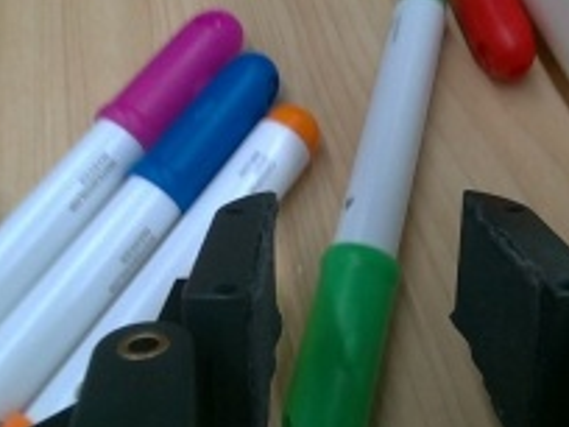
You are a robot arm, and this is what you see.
what depth is the green-capped marker at (372,241) at
Answer:
126 mm
How far is pixel (224,420) from where the picture was taken?
Answer:
76 mm
Okay, how far behind pixel (140,311) does pixel (542,152) sit?
Answer:
33 mm
